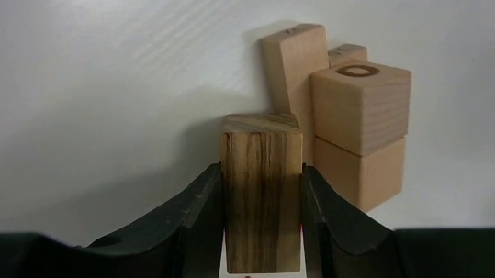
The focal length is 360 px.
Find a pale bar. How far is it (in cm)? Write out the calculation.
Pixel: (291, 79)
Edge pixels: (290, 27), (313, 157)
Apparent size = sqrt((313 - 290)^2 + (157 - 27)^2) = 132 px
Actual size: about 6.0 cm
Distance from the camera = focal length * actual size / apparent size = 360 * 6.0 / 132 = 16.4 cm
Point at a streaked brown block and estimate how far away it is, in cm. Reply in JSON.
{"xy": [262, 184], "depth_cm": 13.2}
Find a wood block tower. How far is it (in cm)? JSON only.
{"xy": [359, 128], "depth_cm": 14.0}
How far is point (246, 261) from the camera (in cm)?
14.0
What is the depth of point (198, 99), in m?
0.14
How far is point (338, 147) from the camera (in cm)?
15.3
